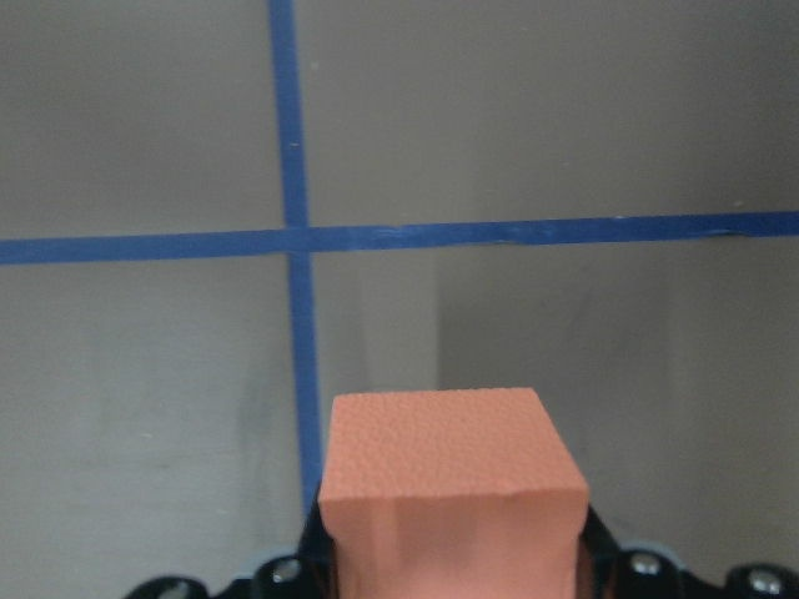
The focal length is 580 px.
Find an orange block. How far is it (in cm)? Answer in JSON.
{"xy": [453, 496], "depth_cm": 12.9}
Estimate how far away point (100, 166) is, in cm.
24.9
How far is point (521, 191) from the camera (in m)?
0.24
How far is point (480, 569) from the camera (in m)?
0.13
